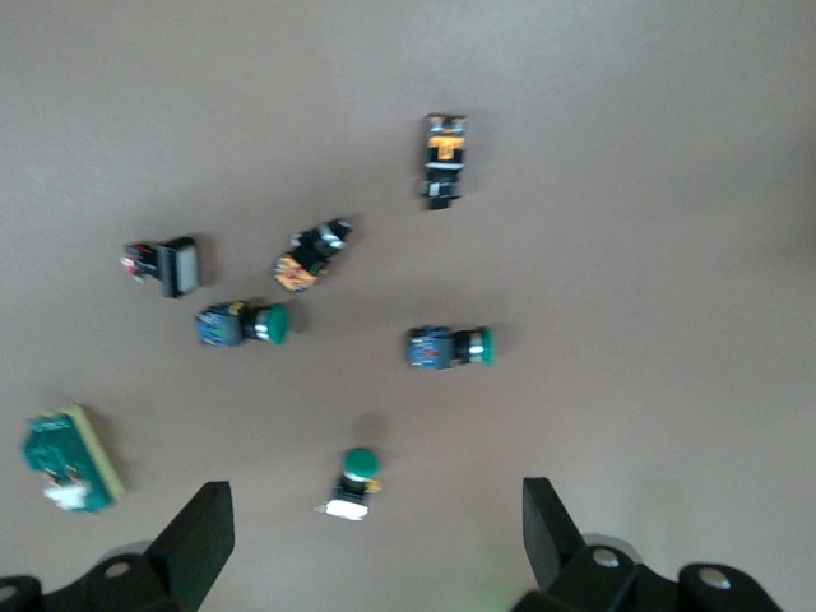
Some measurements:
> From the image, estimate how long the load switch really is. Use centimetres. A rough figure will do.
12 cm.
